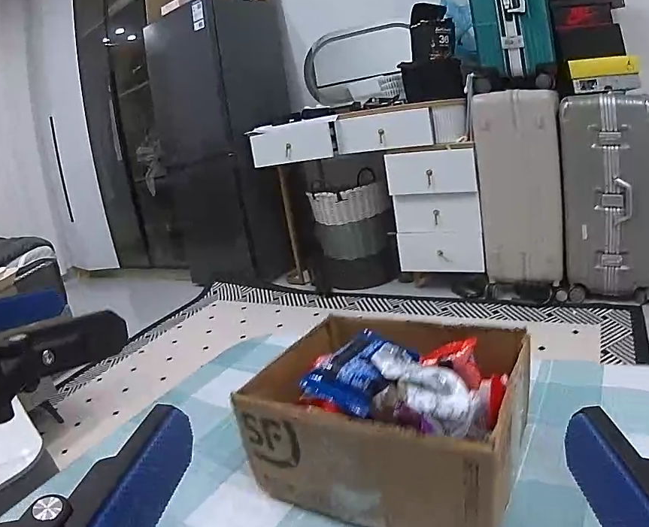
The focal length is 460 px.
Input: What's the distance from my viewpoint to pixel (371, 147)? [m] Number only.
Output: 1.95
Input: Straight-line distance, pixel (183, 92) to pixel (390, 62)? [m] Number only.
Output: 1.16
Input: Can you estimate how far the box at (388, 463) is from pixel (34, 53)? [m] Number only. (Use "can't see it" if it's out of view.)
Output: 4.52
